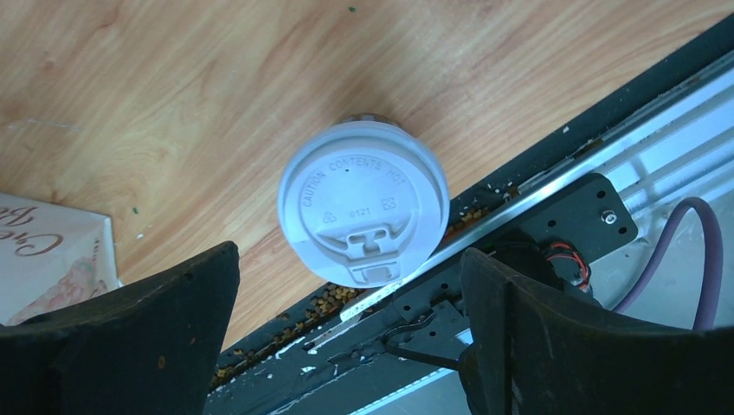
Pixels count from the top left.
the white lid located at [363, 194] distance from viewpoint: 7 inches
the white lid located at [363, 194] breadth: 3 inches
